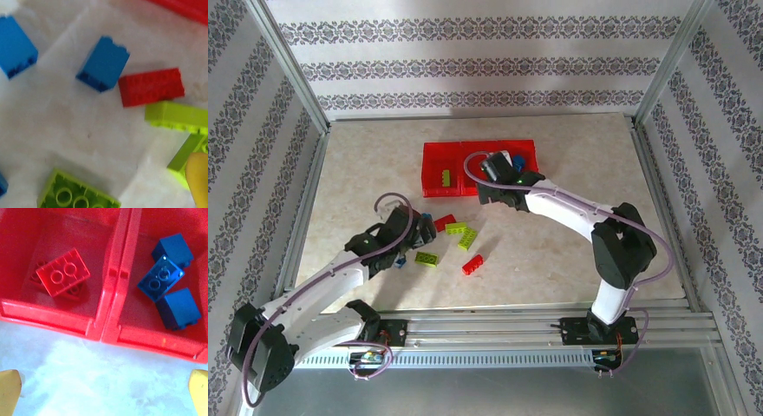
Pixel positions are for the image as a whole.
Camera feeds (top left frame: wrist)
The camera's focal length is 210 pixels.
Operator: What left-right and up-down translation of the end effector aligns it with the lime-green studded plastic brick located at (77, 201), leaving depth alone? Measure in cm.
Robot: Left 0.6 cm and down 9.0 cm.
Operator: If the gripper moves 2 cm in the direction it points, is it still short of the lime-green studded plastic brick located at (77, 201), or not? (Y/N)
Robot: Y.
